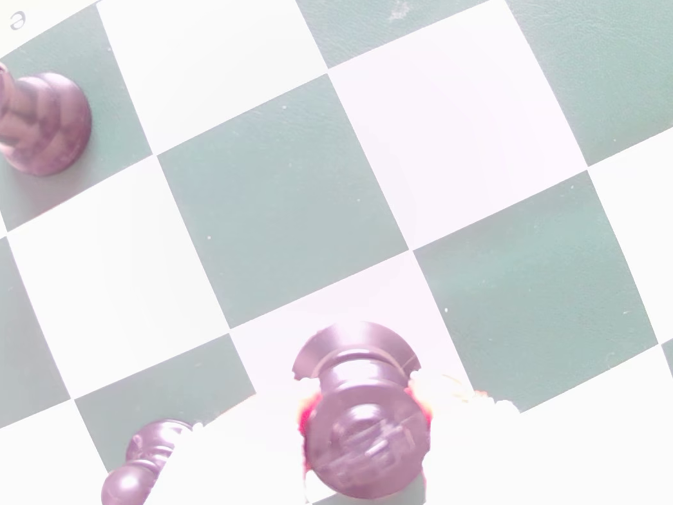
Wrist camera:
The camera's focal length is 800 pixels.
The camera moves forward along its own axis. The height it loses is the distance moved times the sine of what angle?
84 deg.
